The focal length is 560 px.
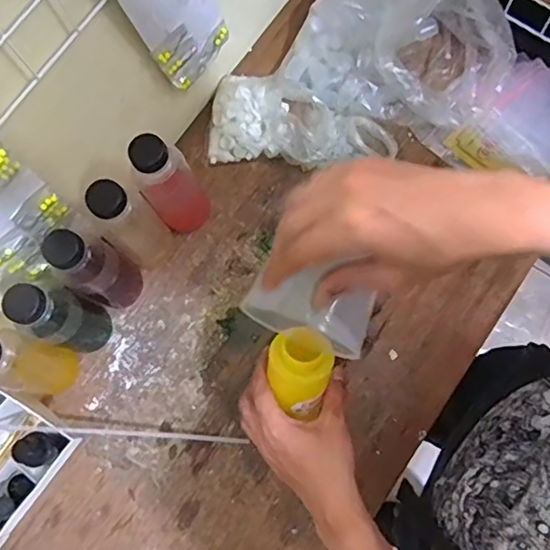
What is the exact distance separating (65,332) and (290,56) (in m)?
0.475

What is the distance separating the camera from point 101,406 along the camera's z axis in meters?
0.721

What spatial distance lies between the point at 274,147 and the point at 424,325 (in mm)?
312

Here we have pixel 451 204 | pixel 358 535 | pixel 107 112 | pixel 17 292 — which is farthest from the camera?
pixel 107 112

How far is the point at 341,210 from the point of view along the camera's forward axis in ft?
1.075

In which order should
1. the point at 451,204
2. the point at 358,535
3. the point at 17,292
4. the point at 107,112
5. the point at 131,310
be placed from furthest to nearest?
the point at 131,310 → the point at 107,112 → the point at 17,292 → the point at 358,535 → the point at 451,204

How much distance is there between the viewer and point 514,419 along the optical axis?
1.473 ft

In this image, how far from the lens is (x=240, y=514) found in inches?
26.51

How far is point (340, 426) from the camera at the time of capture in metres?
0.512

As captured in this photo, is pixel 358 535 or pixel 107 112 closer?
pixel 358 535

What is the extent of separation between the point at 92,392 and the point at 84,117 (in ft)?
1.135

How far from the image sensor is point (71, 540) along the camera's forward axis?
2.250ft

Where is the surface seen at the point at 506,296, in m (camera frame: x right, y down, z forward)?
(0.305, 0.028, 0.737)

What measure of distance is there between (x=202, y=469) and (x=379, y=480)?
21.9 centimetres

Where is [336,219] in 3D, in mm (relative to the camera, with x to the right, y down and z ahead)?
(36, -32, 329)

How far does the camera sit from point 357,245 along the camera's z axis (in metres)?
0.329

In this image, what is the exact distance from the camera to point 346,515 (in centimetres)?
47.2

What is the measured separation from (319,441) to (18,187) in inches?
14.16

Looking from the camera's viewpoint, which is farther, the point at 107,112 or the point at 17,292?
the point at 107,112

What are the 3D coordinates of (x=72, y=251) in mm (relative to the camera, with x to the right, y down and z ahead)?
(-208, -24, 574)

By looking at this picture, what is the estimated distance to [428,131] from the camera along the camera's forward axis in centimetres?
77.0

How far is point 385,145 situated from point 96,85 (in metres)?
0.382
